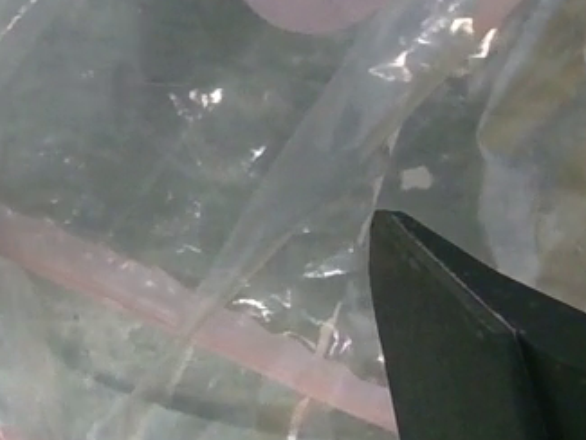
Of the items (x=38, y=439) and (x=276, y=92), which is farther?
(x=38, y=439)

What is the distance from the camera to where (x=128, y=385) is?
0.703ft

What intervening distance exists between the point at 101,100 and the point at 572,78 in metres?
0.12

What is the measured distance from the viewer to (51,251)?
20.8 cm

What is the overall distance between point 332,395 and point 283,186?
0.06 metres

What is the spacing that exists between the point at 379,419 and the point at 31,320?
0.316 feet

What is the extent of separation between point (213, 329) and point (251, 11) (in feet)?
0.27

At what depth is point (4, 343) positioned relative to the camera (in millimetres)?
213

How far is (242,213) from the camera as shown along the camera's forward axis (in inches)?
8.03

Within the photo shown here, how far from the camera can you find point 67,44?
196 mm

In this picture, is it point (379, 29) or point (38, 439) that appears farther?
point (38, 439)

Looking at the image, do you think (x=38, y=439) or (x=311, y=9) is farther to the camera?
(x=38, y=439)

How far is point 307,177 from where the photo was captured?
20.2 centimetres

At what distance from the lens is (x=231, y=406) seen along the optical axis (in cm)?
21.4

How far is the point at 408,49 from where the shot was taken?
0.19 meters

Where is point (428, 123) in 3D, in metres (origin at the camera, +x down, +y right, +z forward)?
(-0.024, 0.033, 0.198)

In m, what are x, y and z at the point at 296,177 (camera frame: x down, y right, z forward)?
(-0.011, 0.000, 0.202)

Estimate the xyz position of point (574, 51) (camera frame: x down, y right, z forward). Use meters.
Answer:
(-0.041, 0.068, 0.194)

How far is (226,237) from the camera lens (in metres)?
0.20

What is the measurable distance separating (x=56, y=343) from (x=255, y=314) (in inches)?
2.17

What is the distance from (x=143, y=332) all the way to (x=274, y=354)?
0.04 meters
